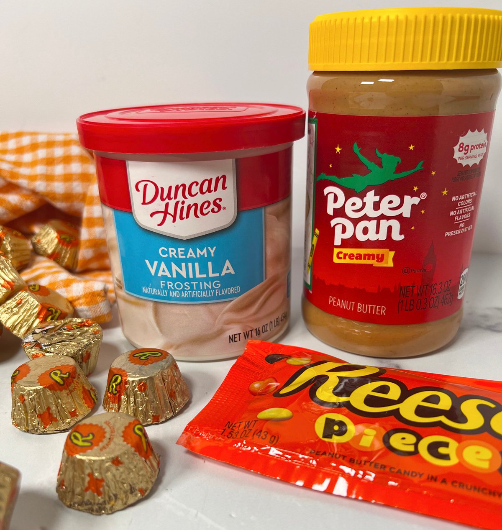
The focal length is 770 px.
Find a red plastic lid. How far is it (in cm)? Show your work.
Position in the image: (190, 128)
Opposite edges: (78, 133), (304, 123)
Span in pixels = √((304 - 78)² + (133 - 123)²) = 226 px
True span ≈ 8.3 cm
Distance = focal length × true span / span in pixels = 770 × 8.3 / 226 = 28.3 cm
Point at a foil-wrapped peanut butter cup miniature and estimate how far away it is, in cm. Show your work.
Position in the image: (106, 464)
Opposite edges: (67, 505), (142, 425)
Span in pixels = √((142 - 67)² + (505 - 425)²) = 110 px
True span ≈ 3.5 cm
Distance = focal length × true span / span in pixels = 770 × 3.5 / 110 = 24.5 cm
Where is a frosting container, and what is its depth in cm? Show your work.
Position in the image: (198, 221)
Opposite edges: (185, 105), (212, 357)
Span in pixels = √((212 - 185)² + (357 - 105)²) = 253 px
True span ≈ 9.9 cm
Distance = focal length × true span / span in pixels = 770 × 9.9 / 253 = 30.1 cm
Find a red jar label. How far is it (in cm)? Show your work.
Position in the image: (391, 214)
Opposite edges: (364, 321), (416, 117)
Span in pixels = √((416 - 364)² + (321 - 117)²) = 211 px
True span ≈ 8.1 cm
Distance = focal length × true span / span in pixels = 770 × 8.1 / 211 = 29.6 cm
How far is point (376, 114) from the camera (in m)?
0.282
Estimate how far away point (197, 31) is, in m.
0.383
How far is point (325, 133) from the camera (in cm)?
29.9
